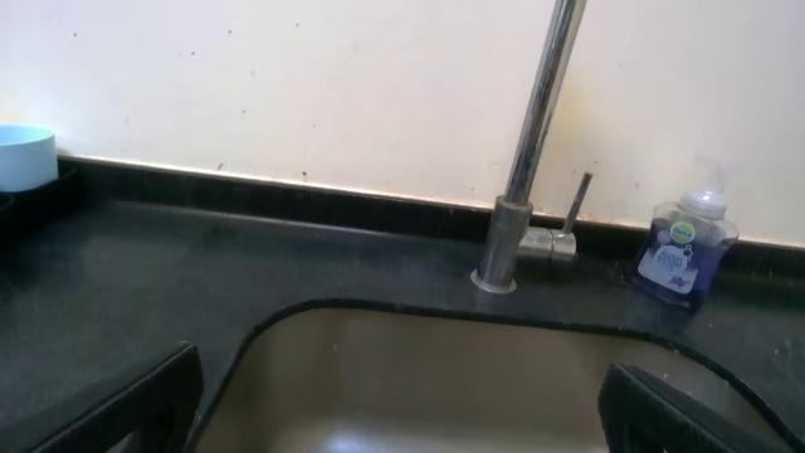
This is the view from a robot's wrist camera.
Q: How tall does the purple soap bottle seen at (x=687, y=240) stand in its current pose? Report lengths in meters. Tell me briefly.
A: It's 0.107 m tall.
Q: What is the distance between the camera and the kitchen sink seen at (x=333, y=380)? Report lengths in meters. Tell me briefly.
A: 0.390 m from the camera.
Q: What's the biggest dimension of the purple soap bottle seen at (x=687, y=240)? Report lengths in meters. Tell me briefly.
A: About 0.133 m.
